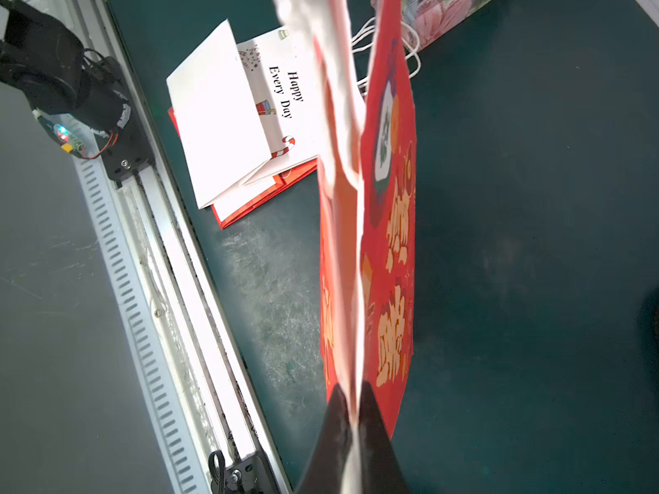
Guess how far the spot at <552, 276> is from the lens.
339 millimeters
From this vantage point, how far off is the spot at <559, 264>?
340 millimeters
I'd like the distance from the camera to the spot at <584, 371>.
318 millimeters
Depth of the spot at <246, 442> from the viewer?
363 millimeters
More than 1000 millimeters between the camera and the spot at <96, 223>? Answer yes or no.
No
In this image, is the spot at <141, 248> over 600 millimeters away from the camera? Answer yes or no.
No
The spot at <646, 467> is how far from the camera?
295 millimeters
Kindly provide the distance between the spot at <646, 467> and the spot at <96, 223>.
774 millimeters
